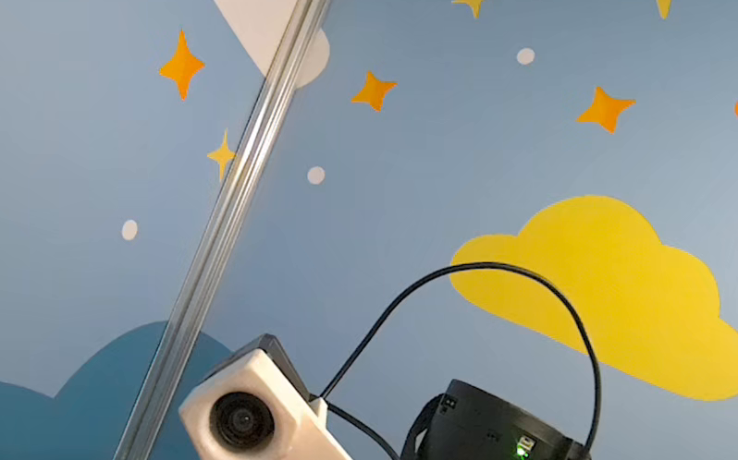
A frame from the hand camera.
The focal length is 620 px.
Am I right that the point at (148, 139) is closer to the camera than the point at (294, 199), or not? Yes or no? Yes.
